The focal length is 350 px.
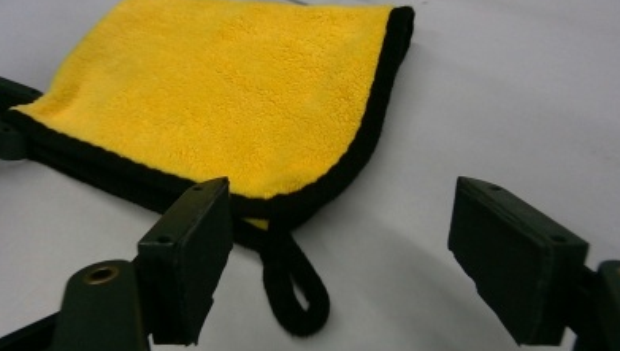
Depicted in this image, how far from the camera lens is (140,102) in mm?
188

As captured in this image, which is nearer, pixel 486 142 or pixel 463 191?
pixel 463 191

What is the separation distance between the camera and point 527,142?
0.15 meters

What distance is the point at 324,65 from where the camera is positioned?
0.18 m

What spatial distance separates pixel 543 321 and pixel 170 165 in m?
0.15

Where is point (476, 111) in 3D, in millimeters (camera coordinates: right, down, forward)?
(80, -30, 164)

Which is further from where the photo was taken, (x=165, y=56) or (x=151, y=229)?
(x=165, y=56)

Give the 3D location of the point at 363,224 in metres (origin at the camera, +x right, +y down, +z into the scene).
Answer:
(0.022, 0.020, 0.144)

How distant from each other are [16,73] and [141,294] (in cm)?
29.4

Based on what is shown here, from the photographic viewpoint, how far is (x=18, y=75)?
0.850 feet

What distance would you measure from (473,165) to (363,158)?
4.9 centimetres

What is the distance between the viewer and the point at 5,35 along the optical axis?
0.30 metres

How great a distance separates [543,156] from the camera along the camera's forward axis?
0.15 metres

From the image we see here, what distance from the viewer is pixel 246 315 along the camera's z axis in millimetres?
132

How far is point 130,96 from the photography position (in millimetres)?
192

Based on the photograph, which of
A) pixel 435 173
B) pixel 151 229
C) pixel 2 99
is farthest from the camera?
pixel 2 99

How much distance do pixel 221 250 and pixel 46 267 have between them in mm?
127

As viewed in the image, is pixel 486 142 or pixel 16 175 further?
pixel 16 175

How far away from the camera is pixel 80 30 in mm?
280

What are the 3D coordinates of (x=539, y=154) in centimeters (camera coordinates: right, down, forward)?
(9.8, -0.9, 14.6)

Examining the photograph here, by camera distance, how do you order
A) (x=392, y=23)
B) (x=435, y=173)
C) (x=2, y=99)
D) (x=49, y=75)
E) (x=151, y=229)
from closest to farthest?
(x=151, y=229) → (x=435, y=173) → (x=392, y=23) → (x=2, y=99) → (x=49, y=75)

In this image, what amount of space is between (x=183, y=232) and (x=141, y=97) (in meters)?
0.15

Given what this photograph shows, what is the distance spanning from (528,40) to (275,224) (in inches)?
6.56
